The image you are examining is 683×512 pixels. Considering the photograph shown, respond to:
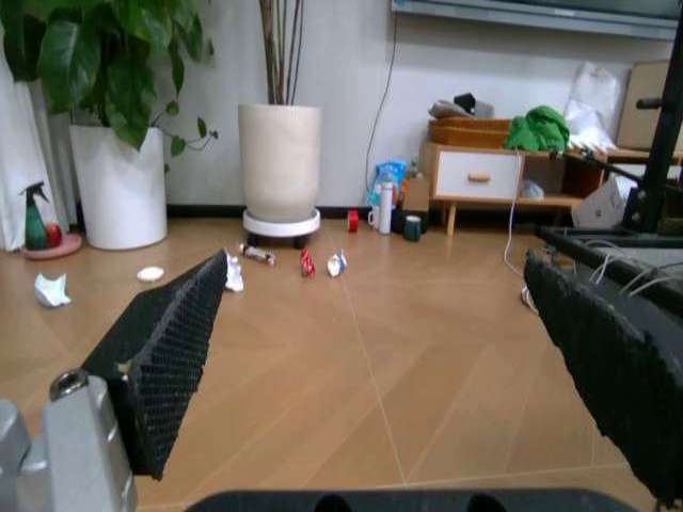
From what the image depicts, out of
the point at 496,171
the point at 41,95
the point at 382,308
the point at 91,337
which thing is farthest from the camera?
the point at 496,171

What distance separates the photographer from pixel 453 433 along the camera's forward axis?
760mm

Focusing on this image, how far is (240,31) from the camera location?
192.0 cm

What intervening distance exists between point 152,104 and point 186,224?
674mm

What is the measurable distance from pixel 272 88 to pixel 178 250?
29.03 inches

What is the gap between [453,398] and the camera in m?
0.857

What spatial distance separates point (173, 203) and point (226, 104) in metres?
0.566

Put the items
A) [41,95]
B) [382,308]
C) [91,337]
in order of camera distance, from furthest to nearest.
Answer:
[41,95] > [382,308] > [91,337]

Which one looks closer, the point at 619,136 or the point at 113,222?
the point at 113,222

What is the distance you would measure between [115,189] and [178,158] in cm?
56.3

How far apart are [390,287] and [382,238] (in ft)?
1.833

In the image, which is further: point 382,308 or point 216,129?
point 216,129

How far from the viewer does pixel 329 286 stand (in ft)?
4.514

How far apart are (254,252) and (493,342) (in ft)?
3.347

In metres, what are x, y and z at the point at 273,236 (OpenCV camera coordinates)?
(-0.330, -0.090, 1.804)

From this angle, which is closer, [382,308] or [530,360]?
[530,360]

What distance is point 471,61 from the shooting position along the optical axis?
82.71 inches

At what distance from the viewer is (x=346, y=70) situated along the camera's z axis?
2.023 metres

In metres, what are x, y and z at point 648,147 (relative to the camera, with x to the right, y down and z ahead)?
(1.943, -0.520, 2.090)

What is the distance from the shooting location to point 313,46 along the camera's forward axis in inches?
77.74

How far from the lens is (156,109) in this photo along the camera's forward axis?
193.6 centimetres

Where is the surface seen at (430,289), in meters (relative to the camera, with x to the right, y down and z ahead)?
(0.383, 0.093, 1.390)

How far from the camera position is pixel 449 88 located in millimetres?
2122
